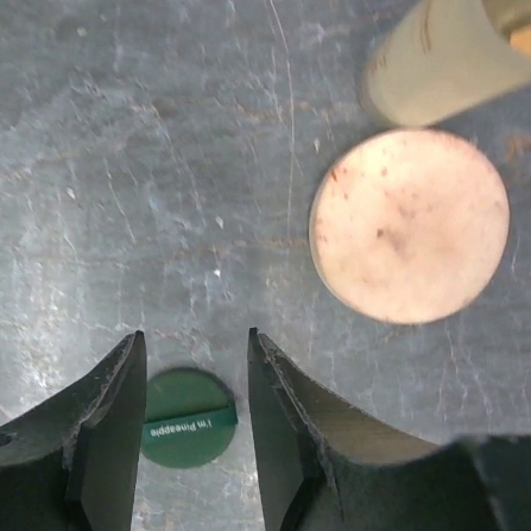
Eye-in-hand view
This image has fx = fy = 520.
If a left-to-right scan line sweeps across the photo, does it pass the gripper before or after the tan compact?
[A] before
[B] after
[A] before
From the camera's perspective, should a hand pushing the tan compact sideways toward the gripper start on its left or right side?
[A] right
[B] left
[A] right
